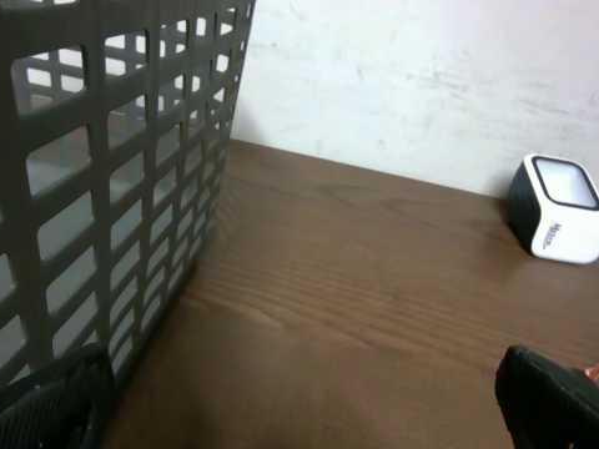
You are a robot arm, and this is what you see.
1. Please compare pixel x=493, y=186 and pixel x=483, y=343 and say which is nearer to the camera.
Comparing pixel x=493, y=186 with pixel x=483, y=343, the nearer to the camera is pixel x=483, y=343.
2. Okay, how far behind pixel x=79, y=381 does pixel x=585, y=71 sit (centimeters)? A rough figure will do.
Depth-wise, pixel x=585, y=71 exceeds pixel x=79, y=381 by 41 cm.
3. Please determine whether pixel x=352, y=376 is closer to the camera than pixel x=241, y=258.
yes
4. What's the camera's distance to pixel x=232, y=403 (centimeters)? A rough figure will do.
Along the camera's viewing axis, pixel x=232, y=403 is 26 cm out.
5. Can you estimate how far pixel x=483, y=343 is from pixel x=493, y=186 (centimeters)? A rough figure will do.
The estimated distance from pixel x=483, y=343 to pixel x=493, y=186 is 32 cm.
